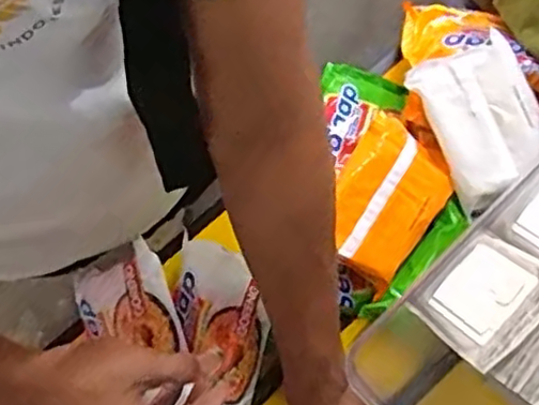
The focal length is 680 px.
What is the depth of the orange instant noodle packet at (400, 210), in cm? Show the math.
Opposite edges: (423, 146), (341, 261)
Physical size ≈ 12.7 cm
Apparent size = √((423 − 341)² + (261 − 146)²) = 141 px
Distance = focal length × physical size / apparent size = 680 × 12.7 / 141 = 61.2 cm
